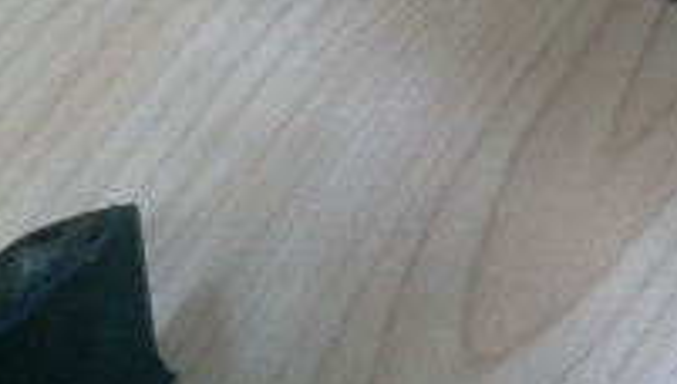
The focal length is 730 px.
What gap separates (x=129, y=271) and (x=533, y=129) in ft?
0.198

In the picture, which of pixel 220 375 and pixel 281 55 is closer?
pixel 220 375

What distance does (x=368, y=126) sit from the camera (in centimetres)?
11.1

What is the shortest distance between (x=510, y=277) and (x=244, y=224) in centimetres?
3.8

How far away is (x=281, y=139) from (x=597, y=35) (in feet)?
0.173

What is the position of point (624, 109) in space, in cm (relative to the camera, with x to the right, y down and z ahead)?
(4.4, -1.3, 10.7)

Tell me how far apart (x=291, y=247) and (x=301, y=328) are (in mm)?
12

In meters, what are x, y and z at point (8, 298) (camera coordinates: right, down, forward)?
(-0.028, 0.009, 0.066)

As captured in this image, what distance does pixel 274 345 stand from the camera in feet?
0.322

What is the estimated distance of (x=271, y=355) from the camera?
9.8 cm

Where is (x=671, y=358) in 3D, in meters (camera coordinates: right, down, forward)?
(0.043, 0.022, 0.090)

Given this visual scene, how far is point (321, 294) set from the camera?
0.329 feet

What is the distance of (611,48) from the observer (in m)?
0.112

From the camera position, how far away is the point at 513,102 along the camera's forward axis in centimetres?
11.0

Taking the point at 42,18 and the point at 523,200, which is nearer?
the point at 523,200

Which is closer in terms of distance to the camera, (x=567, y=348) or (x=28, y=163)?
(x=567, y=348)

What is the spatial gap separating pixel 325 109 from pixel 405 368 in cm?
4.2

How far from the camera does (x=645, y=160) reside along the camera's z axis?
103 mm

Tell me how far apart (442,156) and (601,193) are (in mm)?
24

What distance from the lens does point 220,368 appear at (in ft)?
0.321

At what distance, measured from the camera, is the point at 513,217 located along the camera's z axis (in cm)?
10.1
